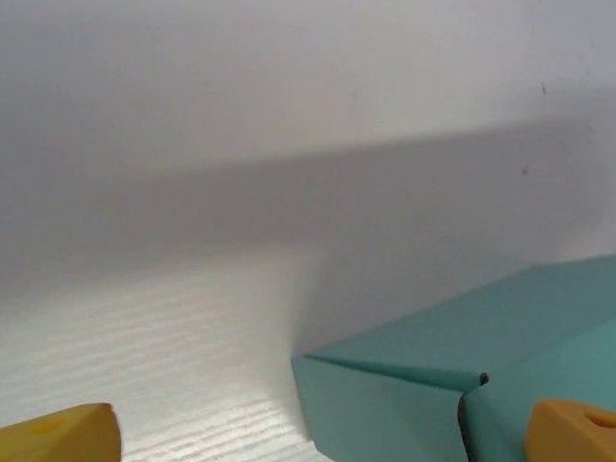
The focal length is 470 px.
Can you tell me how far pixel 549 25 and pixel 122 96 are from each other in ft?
0.744

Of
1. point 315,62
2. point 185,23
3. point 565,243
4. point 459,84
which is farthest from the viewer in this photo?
point 565,243

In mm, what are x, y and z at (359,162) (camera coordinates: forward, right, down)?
(204, 22, -29)

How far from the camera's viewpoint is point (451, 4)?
0.228 meters

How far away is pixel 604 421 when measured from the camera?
3.08 inches

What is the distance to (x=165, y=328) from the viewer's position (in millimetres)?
166

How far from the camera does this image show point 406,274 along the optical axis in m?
0.211

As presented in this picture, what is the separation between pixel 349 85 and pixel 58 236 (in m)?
0.128

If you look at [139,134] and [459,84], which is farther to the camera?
[459,84]

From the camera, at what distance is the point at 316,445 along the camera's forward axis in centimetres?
17.2

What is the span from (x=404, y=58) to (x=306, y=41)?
4.9 centimetres

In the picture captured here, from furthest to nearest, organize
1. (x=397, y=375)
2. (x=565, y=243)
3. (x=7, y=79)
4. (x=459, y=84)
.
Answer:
(x=565, y=243)
(x=459, y=84)
(x=7, y=79)
(x=397, y=375)

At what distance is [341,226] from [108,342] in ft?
0.328

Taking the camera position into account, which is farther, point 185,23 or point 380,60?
point 380,60

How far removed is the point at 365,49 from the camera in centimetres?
20.6

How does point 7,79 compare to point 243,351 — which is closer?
point 7,79

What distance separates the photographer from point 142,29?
0.167 meters

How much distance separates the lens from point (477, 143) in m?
0.234

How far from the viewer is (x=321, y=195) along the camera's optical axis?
0.641 ft

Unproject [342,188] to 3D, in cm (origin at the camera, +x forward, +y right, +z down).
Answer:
(20.0, 1.5, -1.8)

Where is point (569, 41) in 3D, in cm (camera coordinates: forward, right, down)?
(26.5, 14.7, -10.6)

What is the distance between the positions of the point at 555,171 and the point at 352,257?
139mm

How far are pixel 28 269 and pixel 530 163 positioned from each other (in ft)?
0.774
